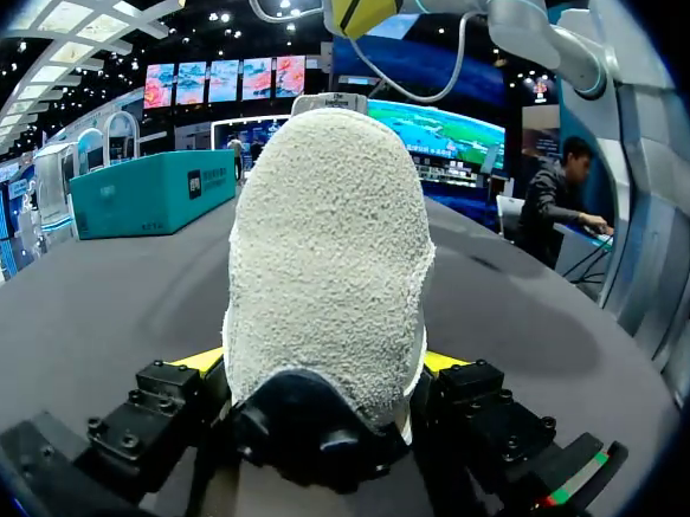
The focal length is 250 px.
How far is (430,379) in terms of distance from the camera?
7.8cm

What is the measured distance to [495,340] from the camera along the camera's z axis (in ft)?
0.531

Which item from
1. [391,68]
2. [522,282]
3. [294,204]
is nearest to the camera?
[294,204]

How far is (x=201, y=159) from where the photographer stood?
1.415 ft

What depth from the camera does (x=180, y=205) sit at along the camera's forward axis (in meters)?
0.369

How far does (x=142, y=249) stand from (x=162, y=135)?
240.41 inches

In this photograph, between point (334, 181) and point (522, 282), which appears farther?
point (522, 282)

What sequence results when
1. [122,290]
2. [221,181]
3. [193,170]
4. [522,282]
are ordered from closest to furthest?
[122,290] → [522,282] → [193,170] → [221,181]

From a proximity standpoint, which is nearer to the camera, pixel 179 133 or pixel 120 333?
pixel 120 333

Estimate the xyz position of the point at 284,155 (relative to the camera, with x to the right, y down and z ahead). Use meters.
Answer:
(-0.018, -0.031, 0.069)

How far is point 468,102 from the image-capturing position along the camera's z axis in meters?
2.324

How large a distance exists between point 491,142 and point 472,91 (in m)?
0.707

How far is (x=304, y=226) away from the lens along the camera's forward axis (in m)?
0.069

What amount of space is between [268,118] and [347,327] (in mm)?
5606

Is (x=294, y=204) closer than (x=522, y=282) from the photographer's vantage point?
Yes

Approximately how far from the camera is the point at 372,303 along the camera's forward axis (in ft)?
0.221

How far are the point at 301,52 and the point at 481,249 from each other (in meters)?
5.738

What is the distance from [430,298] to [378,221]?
16.9 cm

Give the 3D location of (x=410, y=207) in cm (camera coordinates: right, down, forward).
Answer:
(2.0, -1.5, 7.3)

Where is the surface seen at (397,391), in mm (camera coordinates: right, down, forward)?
(17, 41, 68)

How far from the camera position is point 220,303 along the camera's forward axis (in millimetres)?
190

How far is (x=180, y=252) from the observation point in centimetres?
28.4

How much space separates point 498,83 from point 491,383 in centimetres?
375.3
